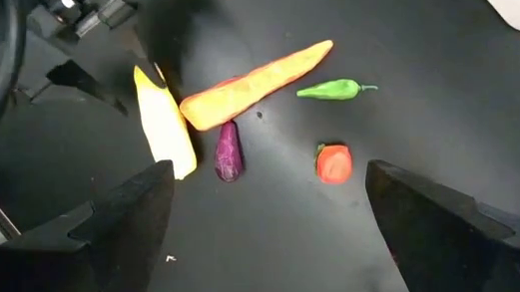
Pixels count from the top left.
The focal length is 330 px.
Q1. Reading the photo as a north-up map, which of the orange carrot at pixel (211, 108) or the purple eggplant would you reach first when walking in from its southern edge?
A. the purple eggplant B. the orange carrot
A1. A.

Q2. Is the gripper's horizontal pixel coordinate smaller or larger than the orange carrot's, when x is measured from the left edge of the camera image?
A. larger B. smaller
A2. A.

